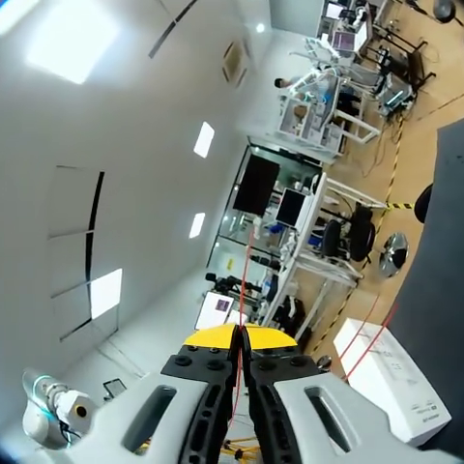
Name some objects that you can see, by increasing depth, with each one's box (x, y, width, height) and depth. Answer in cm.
black monitor: [102, 378, 25, 20], 114.2 cm
black office chair: [320, 205, 55, 57], 140.2 cm
white desk: [261, 173, 125, 153], 186.4 cm
black monitor: [276, 188, 29, 39], 203.8 cm
black monitor: [233, 156, 46, 61], 212.1 cm
black monitor: [194, 291, 40, 39], 245.7 cm
white desk: [275, 76, 68, 83], 376.5 cm

